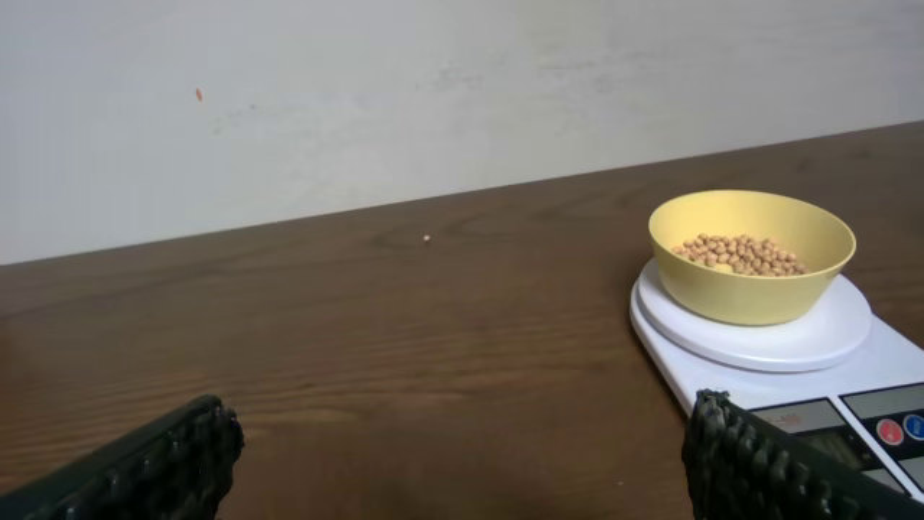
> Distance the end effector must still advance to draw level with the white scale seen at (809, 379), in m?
Looks like 0.143 meters.
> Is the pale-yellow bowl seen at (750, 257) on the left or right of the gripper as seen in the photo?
My answer: right.
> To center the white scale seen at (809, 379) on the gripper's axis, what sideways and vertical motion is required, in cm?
Aligning the claw with the white scale seen at (809, 379) in the tool frame takes 20.1 centimeters to the right and 10.9 centimeters down.
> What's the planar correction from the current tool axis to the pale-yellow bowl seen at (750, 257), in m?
Go 0.204 meters to the right and 0.073 meters down.
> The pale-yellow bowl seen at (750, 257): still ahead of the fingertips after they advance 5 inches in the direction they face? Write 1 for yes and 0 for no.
1
